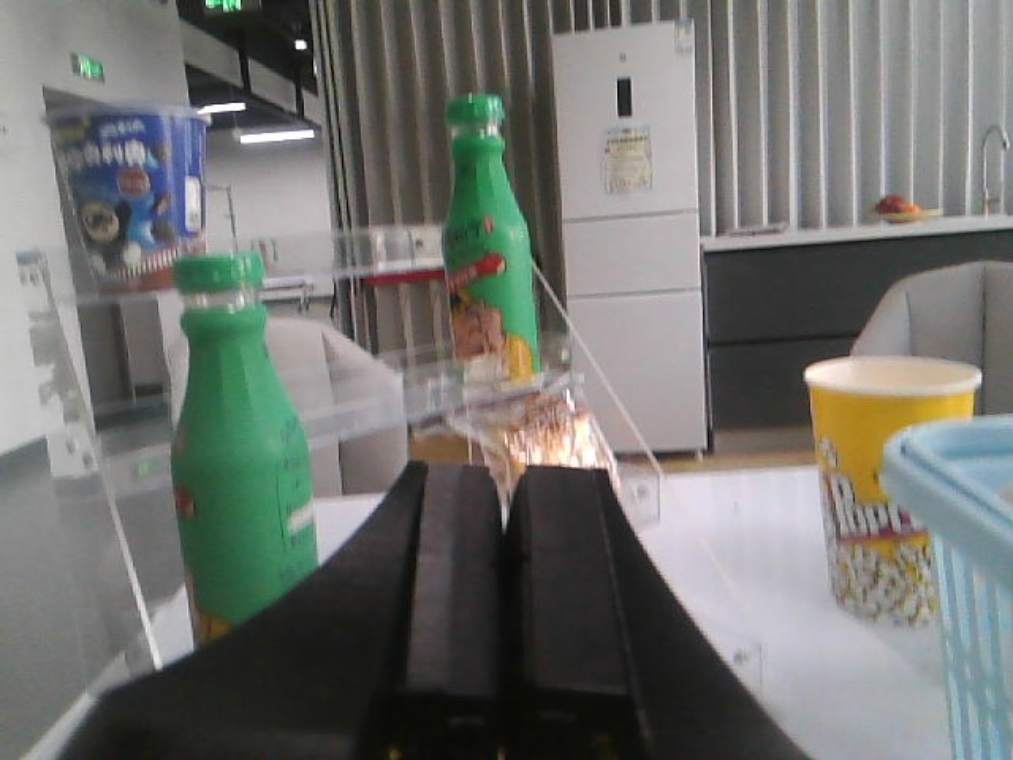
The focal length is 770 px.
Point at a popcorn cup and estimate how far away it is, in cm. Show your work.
Pixel: (863, 396)
Edge pixels: (852, 611), (896, 356)
Span in the image = √((896 - 852)² + (611 - 356)²) = 259 px
True span ≈ 20.6 cm
Distance from the camera = focal length × true span / span in the image = 770 × 20.6 / 259 = 61.2 cm
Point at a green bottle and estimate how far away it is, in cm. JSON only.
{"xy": [241, 452], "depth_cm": 37.0}
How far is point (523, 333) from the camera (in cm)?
56.9
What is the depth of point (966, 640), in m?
0.37
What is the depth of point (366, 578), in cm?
8.6
